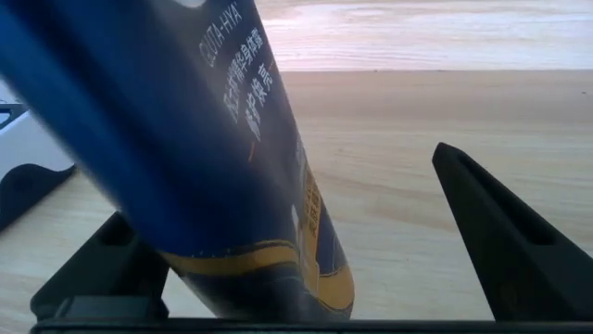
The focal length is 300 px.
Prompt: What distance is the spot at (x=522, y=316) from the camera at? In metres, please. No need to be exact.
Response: 0.08 m.

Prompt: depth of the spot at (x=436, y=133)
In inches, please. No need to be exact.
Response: 12 in.

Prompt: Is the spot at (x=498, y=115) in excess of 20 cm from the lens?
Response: Yes.

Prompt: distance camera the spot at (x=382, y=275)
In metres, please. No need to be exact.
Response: 0.19 m.

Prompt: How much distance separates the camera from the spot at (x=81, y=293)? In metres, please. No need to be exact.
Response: 0.07 m.

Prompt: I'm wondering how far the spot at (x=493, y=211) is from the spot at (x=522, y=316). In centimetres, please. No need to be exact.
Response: 3 cm.

